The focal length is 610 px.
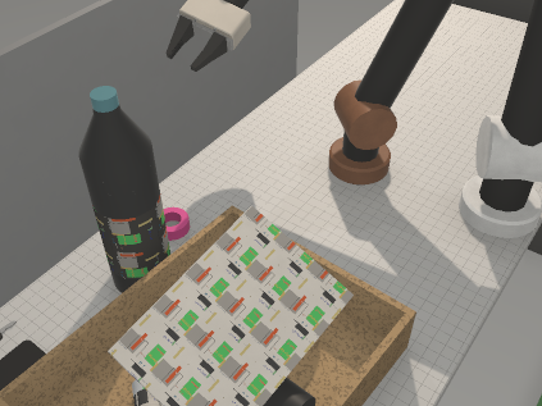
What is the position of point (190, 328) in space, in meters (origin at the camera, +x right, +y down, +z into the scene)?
(-0.090, 0.140, 0.678)

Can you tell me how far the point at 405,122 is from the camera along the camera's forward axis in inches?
45.71

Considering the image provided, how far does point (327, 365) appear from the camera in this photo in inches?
30.49

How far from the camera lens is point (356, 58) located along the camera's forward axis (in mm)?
1336

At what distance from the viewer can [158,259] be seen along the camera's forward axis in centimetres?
82.5

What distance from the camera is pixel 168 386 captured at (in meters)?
0.651

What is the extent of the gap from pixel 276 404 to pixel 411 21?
552mm

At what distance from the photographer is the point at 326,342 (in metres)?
0.799

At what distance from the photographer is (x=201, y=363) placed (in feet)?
2.186

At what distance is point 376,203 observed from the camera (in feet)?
3.275

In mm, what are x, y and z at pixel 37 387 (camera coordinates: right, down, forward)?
(-271, 215, 701)

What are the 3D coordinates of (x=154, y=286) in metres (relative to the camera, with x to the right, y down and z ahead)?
(-0.154, 0.110, 0.801)

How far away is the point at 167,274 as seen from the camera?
2.667ft
